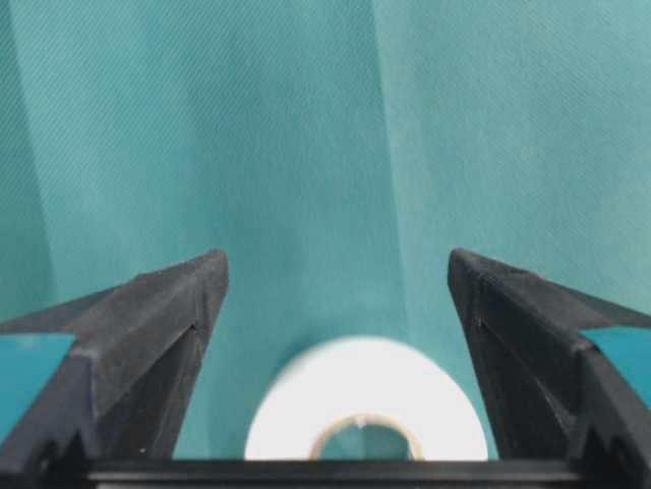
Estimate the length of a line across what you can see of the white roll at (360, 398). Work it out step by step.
Real size ~ 6.2 cm
Edge pixels: (266, 398), (467, 399)
Apparent size = sqrt((467 - 266)**2 + (399 - 398)**2) = 201 px
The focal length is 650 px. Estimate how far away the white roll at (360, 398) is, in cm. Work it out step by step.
Depth = focal length * real size / apparent size = 650 * 6.2 / 201 = 20.0 cm
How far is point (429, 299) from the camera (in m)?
0.216
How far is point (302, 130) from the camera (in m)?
0.213
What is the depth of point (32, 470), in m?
0.085
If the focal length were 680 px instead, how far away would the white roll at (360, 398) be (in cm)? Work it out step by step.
Depth = focal length * real size / apparent size = 680 * 6.2 / 201 = 21.0 cm
